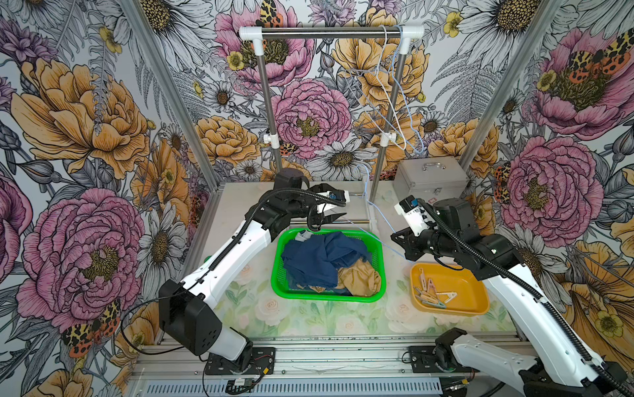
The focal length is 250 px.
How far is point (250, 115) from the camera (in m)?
1.00
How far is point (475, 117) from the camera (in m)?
1.01
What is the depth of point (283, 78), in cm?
90.0
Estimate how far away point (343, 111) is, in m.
0.99
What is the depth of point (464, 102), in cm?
96.7
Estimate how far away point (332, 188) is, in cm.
70.2
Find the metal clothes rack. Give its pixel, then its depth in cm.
(388, 139), 81.6 cm
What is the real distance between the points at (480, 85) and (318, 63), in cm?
59.8
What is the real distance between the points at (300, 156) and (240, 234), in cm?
71.2
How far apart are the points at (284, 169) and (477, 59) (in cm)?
78.4
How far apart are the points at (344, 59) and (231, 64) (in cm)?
38.6
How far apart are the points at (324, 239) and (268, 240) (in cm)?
35.0
